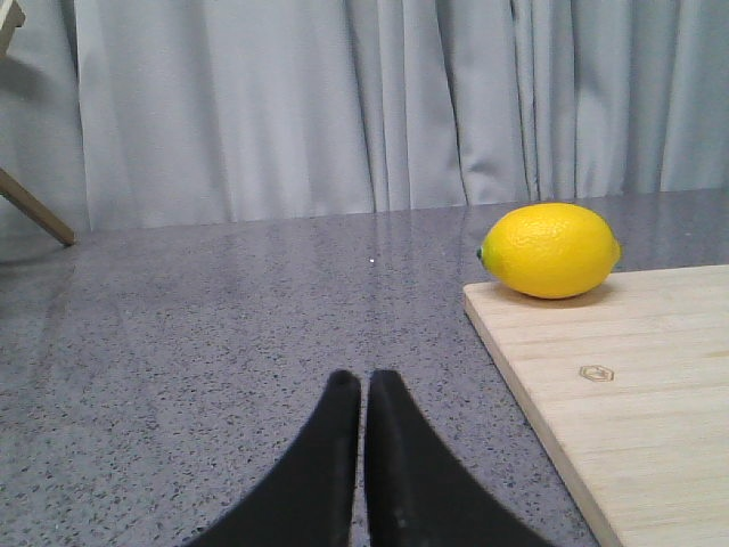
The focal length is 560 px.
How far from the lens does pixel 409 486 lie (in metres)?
0.07

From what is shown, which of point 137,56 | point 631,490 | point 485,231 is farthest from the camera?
point 137,56

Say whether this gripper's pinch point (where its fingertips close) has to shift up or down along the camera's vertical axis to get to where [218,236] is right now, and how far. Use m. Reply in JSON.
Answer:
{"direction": "up", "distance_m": 0.050}

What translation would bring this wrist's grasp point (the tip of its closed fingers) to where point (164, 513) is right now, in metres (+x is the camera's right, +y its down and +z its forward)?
(-0.086, 0.080, 0.128)

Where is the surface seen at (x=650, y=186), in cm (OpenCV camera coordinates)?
(38.2, -8.6, 75.7)

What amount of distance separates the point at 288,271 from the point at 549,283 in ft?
0.85

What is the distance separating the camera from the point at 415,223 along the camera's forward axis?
669 mm

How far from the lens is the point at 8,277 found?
57.6 centimetres

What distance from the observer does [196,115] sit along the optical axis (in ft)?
2.29

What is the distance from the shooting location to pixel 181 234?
2.272 feet

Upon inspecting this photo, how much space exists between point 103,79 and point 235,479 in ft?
1.88

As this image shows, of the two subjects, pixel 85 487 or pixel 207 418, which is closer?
pixel 85 487

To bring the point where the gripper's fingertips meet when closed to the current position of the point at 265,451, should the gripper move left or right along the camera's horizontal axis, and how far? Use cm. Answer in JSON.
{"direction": "left", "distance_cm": 4.9}

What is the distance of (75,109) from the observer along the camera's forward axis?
2.264 feet

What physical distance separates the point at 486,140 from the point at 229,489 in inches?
22.42

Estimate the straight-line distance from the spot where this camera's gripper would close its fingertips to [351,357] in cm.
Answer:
25.2

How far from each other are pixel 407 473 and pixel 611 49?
735mm

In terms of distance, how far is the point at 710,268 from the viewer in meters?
0.43

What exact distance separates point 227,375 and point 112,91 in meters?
0.47

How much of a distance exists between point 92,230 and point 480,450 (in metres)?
0.63

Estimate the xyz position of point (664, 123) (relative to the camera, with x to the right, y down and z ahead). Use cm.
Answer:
(38.6, -16.4, 73.1)

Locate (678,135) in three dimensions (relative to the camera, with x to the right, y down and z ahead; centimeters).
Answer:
(40.0, -14.8, 72.5)

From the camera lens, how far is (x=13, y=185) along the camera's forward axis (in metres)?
0.57

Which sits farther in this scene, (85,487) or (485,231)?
(485,231)

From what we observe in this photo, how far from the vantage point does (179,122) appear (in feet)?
2.29

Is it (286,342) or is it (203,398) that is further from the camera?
(286,342)

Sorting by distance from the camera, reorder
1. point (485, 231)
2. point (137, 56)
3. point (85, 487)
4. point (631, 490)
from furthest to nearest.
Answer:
point (137, 56) > point (485, 231) > point (85, 487) > point (631, 490)
